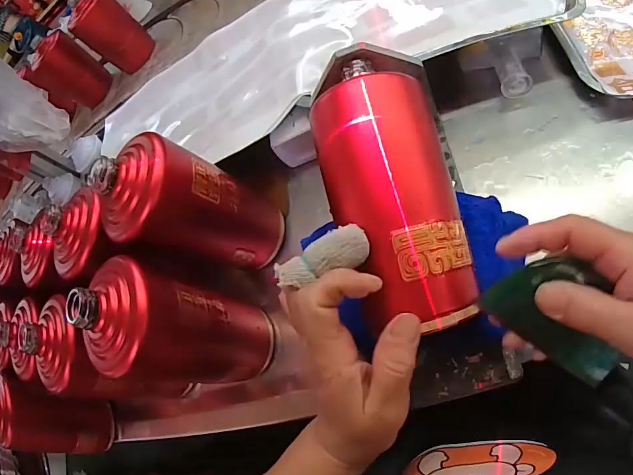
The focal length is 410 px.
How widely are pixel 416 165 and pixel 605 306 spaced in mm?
140

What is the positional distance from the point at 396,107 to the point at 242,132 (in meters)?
0.187

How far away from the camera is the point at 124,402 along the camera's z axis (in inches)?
16.79

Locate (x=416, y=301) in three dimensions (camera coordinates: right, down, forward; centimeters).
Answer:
(5.6, 3.6, 22.5)

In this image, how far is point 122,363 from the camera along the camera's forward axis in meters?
0.238

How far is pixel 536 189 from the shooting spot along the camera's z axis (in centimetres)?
31.2

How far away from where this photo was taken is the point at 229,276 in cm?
41.7

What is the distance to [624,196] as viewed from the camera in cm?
27.5

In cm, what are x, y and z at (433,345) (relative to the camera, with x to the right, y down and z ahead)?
(8.8, 8.4, 29.9)

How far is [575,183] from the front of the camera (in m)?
0.297

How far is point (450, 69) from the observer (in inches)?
15.10

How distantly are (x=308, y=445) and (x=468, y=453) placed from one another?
0.124 metres

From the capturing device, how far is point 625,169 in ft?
0.920

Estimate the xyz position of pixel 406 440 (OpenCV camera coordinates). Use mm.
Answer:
(71, 181, 326)

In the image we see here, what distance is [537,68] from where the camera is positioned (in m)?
0.349
